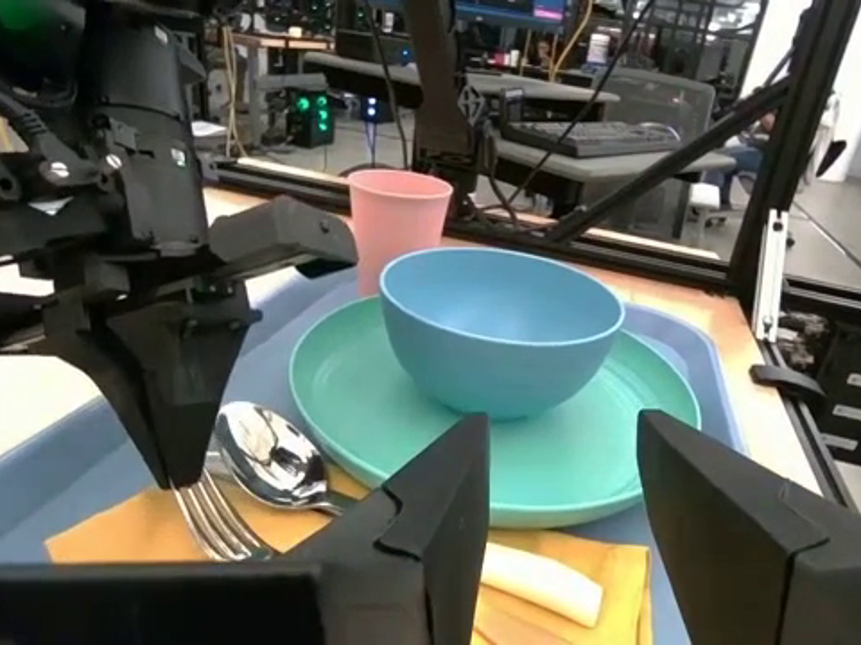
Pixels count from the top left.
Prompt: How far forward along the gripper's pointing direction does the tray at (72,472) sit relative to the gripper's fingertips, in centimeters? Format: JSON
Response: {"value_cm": 14}

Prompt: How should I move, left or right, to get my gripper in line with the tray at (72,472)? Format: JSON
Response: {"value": "left"}

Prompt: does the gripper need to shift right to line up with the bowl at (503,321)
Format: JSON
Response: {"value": false}

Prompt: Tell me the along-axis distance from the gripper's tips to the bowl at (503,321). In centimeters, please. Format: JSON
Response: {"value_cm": 30}

